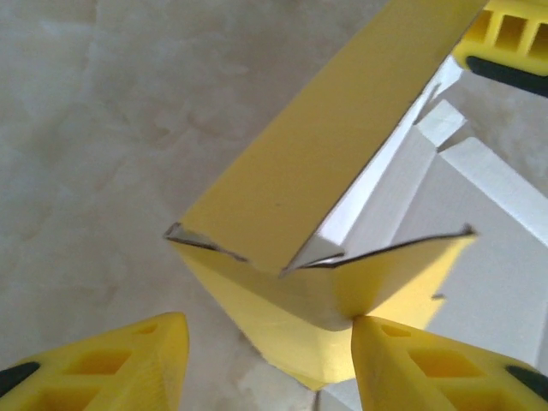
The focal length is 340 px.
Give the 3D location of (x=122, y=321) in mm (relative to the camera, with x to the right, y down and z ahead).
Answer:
(-68, 53, 155)

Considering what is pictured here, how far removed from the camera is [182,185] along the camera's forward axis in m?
0.18

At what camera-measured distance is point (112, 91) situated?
0.595 ft

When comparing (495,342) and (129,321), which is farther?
(495,342)

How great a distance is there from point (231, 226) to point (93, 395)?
0.04 m

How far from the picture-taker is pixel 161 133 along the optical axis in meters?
0.18

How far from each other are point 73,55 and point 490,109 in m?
0.33

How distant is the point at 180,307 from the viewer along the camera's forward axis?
0.17m

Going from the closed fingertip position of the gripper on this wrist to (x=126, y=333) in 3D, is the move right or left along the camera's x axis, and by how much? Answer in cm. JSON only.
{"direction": "left", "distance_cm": 3.4}

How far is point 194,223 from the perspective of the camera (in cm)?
6.6

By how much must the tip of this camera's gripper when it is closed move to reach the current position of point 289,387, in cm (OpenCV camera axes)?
(1.0, 5.9, 8.1)

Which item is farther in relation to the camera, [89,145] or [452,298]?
[452,298]

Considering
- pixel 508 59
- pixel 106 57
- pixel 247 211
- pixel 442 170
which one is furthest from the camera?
pixel 442 170

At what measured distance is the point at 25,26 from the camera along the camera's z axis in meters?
0.17

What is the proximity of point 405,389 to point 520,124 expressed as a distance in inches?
13.45

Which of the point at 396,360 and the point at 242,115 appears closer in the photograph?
the point at 396,360

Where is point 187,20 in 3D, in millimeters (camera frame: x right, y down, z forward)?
(-50, -118, 210)

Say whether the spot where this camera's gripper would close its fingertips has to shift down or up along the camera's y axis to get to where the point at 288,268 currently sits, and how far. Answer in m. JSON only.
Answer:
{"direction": "up", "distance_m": 0.024}

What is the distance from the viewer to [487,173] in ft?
0.90

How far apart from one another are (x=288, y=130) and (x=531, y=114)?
353 millimetres

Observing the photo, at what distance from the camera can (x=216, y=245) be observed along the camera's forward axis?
6.2 centimetres

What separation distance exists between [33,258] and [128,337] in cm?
10.5

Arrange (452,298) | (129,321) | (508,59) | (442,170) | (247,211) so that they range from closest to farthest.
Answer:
(247,211) → (508,59) → (129,321) → (452,298) → (442,170)

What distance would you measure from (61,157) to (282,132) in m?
0.14

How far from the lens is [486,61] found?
0.385 feet

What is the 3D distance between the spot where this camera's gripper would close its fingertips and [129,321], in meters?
0.09

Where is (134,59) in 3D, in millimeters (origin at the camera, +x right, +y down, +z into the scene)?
(-76, -85, 191)
